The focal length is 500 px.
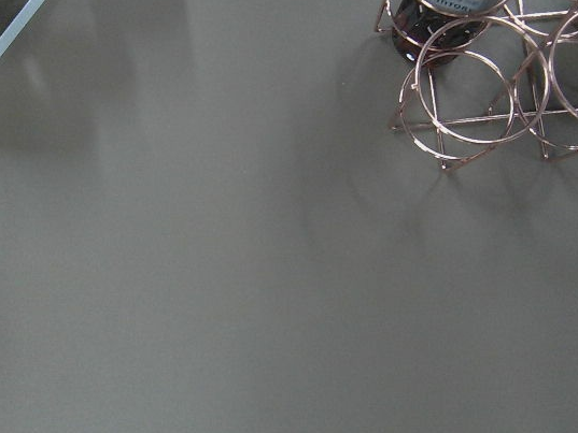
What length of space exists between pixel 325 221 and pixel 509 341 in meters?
0.18

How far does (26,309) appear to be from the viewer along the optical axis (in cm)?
44.0

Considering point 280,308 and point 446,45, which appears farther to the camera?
point 280,308

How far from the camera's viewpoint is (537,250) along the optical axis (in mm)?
429

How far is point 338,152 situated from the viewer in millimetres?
443

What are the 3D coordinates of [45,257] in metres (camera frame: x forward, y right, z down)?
(0.443, -0.215, 0.036)

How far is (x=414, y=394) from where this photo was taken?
422mm

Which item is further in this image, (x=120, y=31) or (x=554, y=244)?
(x=120, y=31)

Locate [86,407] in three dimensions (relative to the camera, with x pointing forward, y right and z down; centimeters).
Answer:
(43.1, -17.3, 16.4)

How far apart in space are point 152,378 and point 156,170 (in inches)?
7.12

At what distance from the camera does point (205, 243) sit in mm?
440

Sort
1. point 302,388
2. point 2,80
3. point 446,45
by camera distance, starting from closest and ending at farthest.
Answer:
point 446,45
point 302,388
point 2,80

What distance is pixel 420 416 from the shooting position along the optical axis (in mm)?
421

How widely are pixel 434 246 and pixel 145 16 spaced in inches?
13.17

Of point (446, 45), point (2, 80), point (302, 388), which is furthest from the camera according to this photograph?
point (2, 80)

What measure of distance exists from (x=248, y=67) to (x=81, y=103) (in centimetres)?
15.6

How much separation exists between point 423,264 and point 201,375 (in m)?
0.21

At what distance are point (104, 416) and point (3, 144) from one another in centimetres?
25.8

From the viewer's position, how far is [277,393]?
1.399ft

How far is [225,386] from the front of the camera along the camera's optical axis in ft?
1.41

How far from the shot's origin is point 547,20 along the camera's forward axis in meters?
0.45

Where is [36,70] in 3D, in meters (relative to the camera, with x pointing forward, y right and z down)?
(0.459, -0.233, -0.135)
